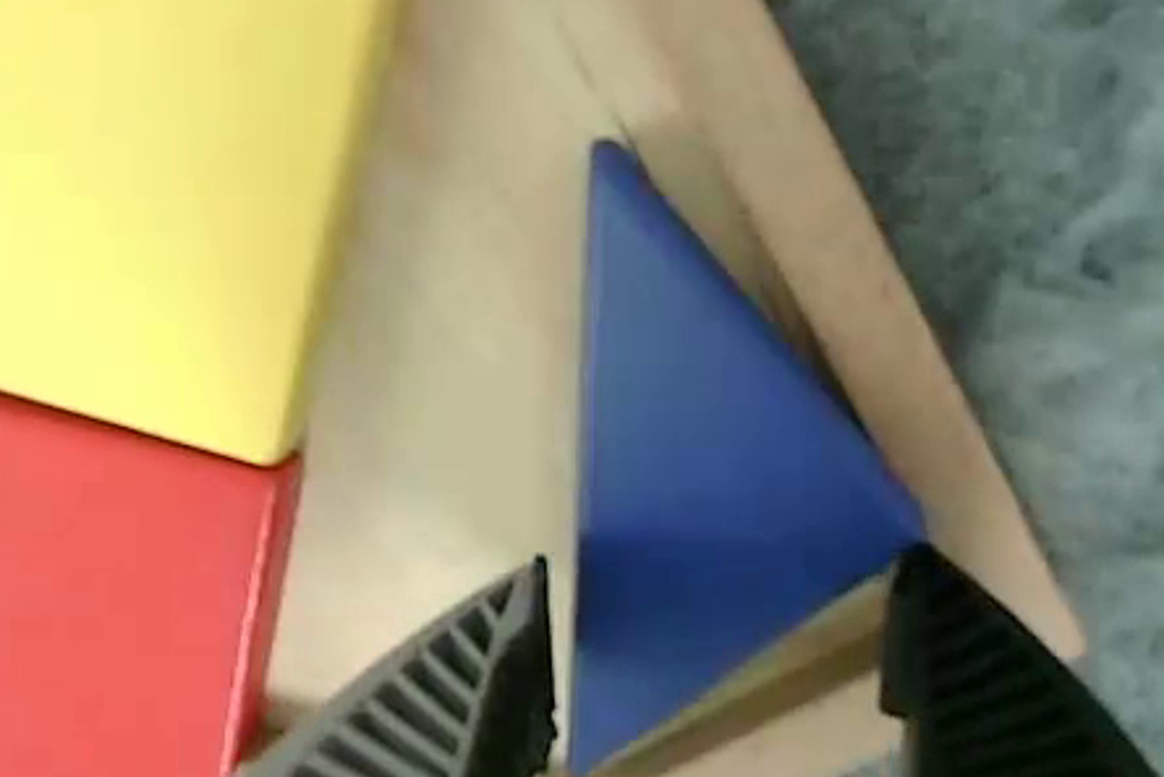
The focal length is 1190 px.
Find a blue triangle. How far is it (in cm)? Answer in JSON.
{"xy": [741, 500], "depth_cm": 11.0}
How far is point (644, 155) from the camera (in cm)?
10.7
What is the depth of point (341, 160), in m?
0.101
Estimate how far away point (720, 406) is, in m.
0.107
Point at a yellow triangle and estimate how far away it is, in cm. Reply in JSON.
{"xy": [100, 145], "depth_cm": 10.0}
